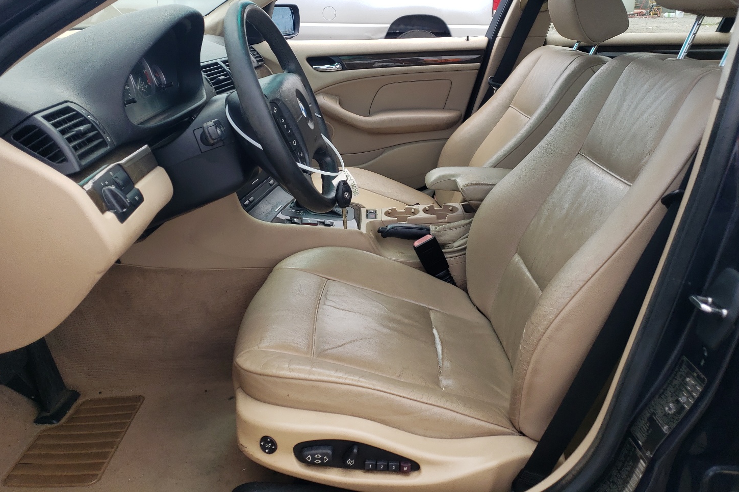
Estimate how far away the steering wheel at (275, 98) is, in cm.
105.7
